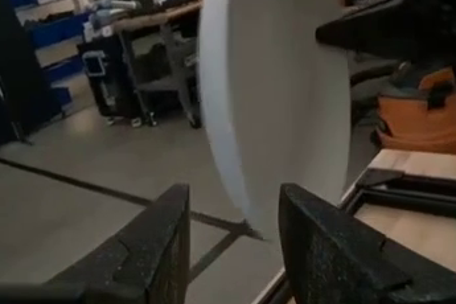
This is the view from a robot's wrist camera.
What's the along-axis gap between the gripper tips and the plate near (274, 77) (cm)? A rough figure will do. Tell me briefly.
19 centimetres forward.
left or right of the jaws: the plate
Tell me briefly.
Right, that's it.
